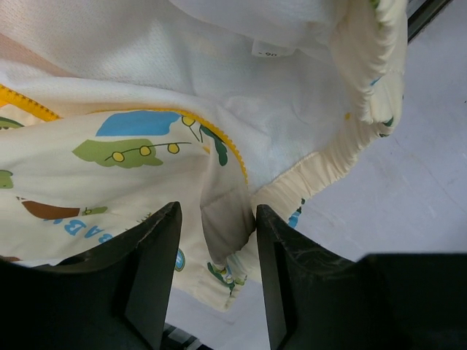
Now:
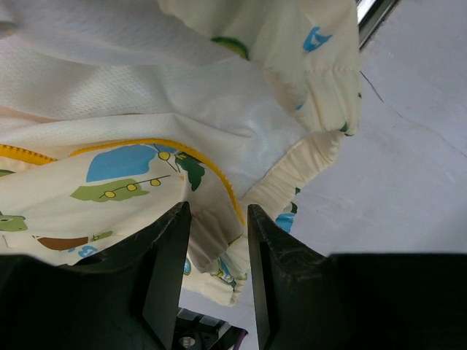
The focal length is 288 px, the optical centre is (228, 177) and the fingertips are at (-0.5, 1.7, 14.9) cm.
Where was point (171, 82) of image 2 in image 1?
[199, 72]
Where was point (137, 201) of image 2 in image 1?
[146, 173]
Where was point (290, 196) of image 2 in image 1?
[297, 204]
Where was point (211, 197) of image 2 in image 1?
[227, 185]
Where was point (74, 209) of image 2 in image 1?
[72, 171]
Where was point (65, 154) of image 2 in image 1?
[79, 113]
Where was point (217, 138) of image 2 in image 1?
[237, 128]
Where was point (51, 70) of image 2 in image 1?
[97, 26]
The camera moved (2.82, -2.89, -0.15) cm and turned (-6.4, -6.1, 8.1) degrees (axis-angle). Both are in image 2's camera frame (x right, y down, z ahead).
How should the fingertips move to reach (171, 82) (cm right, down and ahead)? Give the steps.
In image 1: (199, 72)
Lens distortion: small
With the camera's turn undone = (199, 72) rotated by (6.4, 6.1, -8.1) degrees = (212, 38)
Shift in y = 38 - 82 = -44 px
Pixels from centre = 38 - 177 = -139 px
Depth = (focal length * move down - pixels from centre * move ahead) / shift = (288 * (-2.89) - (-139) * (-0.15)) / (-44) = (-832.32 - 20.85) / (-44) = -853.17 / (-44) = 19.4 cm
Right of the camera = (x - centre x) * depth / focal length = (171 - 228) * 19.4 / 288 = -3.8 cm
Down from the camera = (y - centre y) * depth / focal length = (82 - 177) * 19.4 / 288 = -6.4 cm
From the fingertips = (right, down, depth) - fingertips = (-3.8, -6.4, 19.4) - (-0.5, 1.7, 14.9) = (-3.3, -8.1, 4.5) cm
Between the fingers? no
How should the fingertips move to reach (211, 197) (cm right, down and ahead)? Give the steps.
In image 1: (227, 185)
Lens distortion: small
With the camera's turn undone = (227, 185) rotated by (6.4, 6.1, -8.1) degrees = (257, 151)
Shift in x = 257 - 211 = 46 px
Pixels from centre = 257 - 228 = 29 px
Depth = (focal length * move right - pixels from centre * move ahead) / shift = (288 * 2.82 - 29 * (-0.15)) / 46 = (812.16 - (-4.35)) / 46 = 816.51 / 46 = 17.8 cm
Right of the camera = (x - centre x) * depth / focal length = (211 - 228) * 17.8 / 288 = -1.1 cm
Down from the camera = (y - centre y) * depth / focal length = (197 - 177) * 17.8 / 288 = 1.2 cm
From the fingertips = (right, down, depth) - fingertips = (-1.1, 1.2, 17.8) - (-0.5, 1.7, 14.9) = (-0.6, -0.5, 2.9) cm
Between the fingers? no
